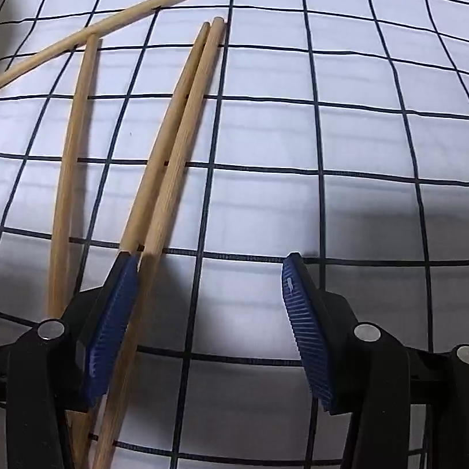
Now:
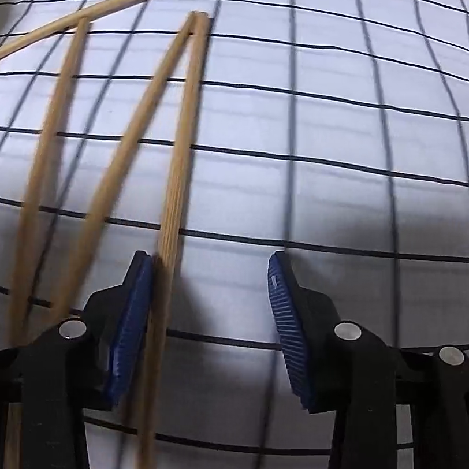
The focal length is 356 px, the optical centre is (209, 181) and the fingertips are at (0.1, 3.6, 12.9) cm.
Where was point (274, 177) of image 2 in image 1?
[305, 193]
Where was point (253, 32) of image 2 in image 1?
[268, 40]
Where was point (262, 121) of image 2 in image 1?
[286, 135]
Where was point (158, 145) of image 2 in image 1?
[186, 168]
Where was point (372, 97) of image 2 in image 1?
[393, 102]
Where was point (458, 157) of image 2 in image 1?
out of view
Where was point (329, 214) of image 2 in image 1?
[358, 227]
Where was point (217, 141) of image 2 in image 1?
[244, 159]
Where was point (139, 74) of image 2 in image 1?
[157, 92]
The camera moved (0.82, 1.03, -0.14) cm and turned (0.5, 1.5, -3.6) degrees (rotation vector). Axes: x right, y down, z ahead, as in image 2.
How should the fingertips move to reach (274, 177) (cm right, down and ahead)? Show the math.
Same point in image 1: (305, 193)
Lens distortion: small
Corrected for the turn = (305, 193) rotated by (-0.5, -1.5, 3.6) degrees = (294, 202)
Shift in y = 202 - 177 = 25 px
Pixels from centre = 202 - 181 = 21 px
Depth = (focal length * move down - pixels from centre * move ahead) / shift = (356 * 1.03 - 21 * (-0.14)) / 25 = (366.68 - (-2.94)) / 25 = 369.62 / 25 = 14.8 cm
Right of the camera = (x - centre x) * depth / focal length = (274 - 209) * 14.8 / 356 = 2.7 cm
Down from the camera = (y - centre y) * depth / focal length = (177 - 181) * 14.8 / 356 = -0.2 cm
From the fingertips = (right, down, depth) - fingertips = (2.7, -0.2, 14.8) - (0.1, 3.6, 12.9) = (2.6, -3.8, 1.9) cm
If I closed now, would that point be between the fingertips? no
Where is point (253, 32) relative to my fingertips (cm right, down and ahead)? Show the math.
Same point in image 1: (268, 40)
Lens distortion: too large to triangulate
Depth: about 19.2 cm
Right of the camera: about 2.5 cm
Down from the camera: about -8.6 cm
From the fingertips = (right, down, depth) - fingertips = (2.5, -8.6, 19.2) - (0.1, 3.6, 12.9) = (2.4, -12.2, 6.3) cm
If I closed now, would that point be between the fingertips? no
